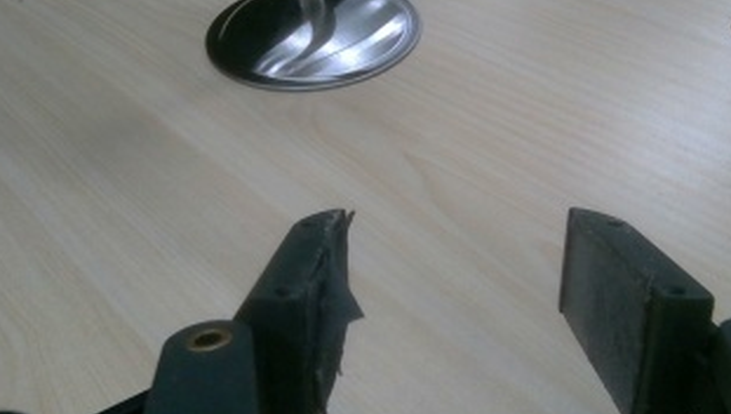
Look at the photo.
Distance of point (x=511, y=311) from the lens, in inches? Reply in plain English. -> The distance between the lens and point (x=511, y=311) is 8.2 inches.
Looking at this photo, what's the depth of point (x=370, y=201), in inches? Reply in plain English. -> The camera sees point (x=370, y=201) at a depth of 10.0 inches.
For this image, determine the depth of point (x=146, y=161). Use inches. Reply in plain English. -> In camera coordinates, point (x=146, y=161) has a depth of 11.2 inches.
Distance of point (x=337, y=22) from camera < 9 inches? -> No.
Can you see whether point (x=363, y=83) or point (x=483, y=259) is farther from the camera? Reply in plain English. -> Out of point (x=363, y=83) and point (x=483, y=259), the one further from the camera is point (x=363, y=83).
Judge whether point (x=325, y=139) lies more than 4.5 inches away from the camera. -> Yes.
